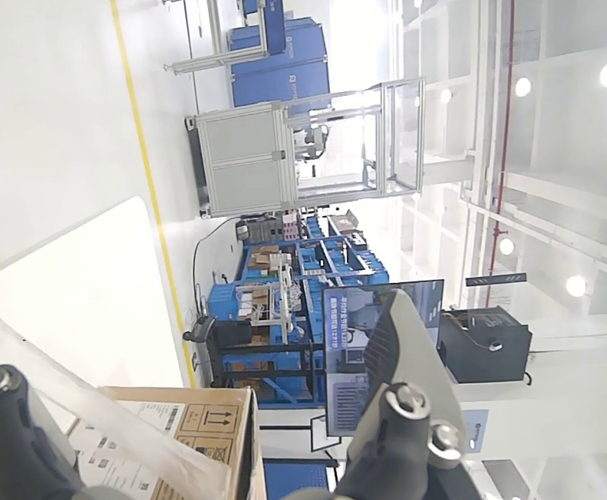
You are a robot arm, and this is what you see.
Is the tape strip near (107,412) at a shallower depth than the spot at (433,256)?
Yep.

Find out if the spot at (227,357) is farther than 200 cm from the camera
Yep.

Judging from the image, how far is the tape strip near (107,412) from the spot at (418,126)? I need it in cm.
About 368.9 cm, straight-line.

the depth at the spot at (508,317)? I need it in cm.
Estimated at 398.8 cm.

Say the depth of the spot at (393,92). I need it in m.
I'd estimate 3.614 m.

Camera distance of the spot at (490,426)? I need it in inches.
148.8 in from the camera.

